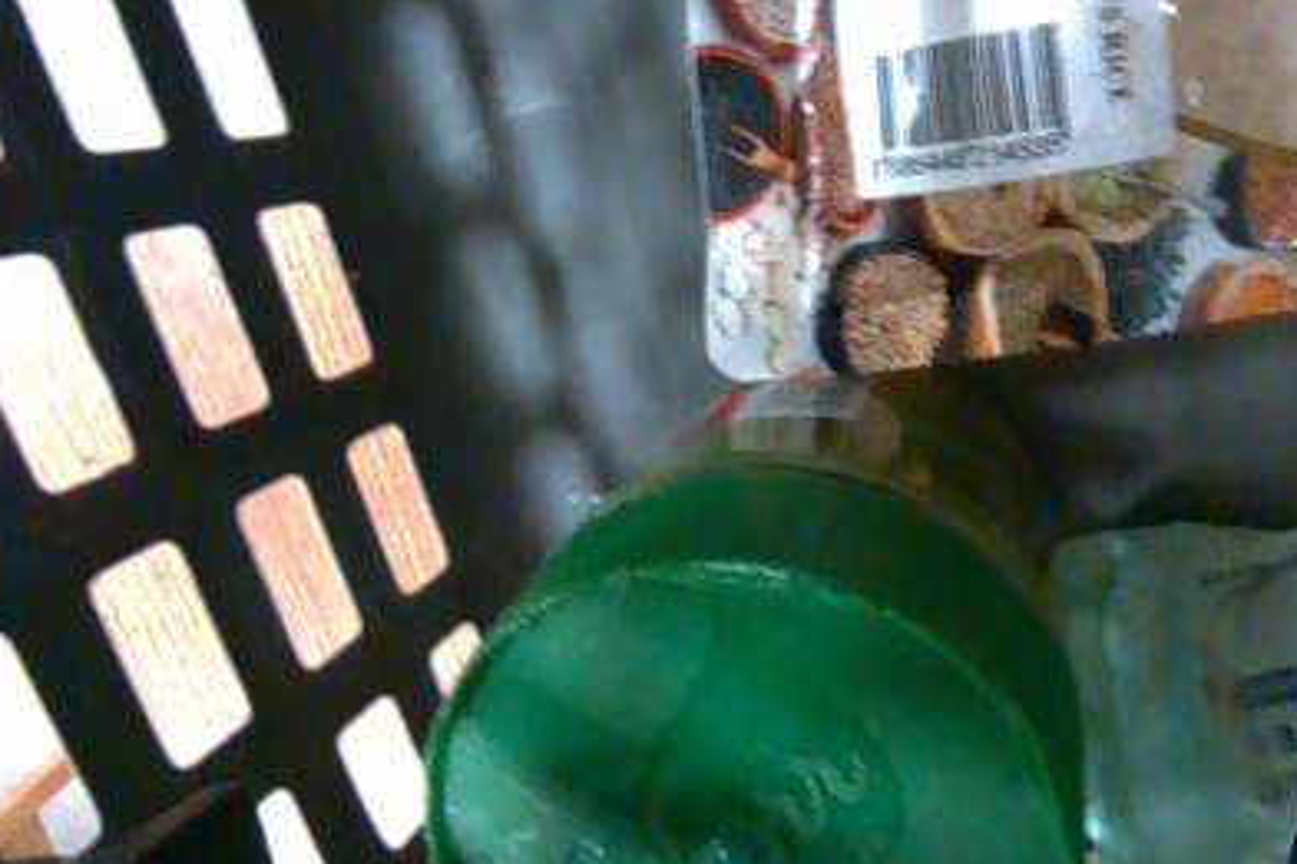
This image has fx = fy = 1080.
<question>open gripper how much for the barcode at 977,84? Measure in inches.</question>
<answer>Close to 0.4 in.</answer>
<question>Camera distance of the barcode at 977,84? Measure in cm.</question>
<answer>It's roughly 12.1 cm from the lens.</answer>
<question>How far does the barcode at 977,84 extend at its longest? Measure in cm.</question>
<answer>Approximately 2.1 cm.</answer>
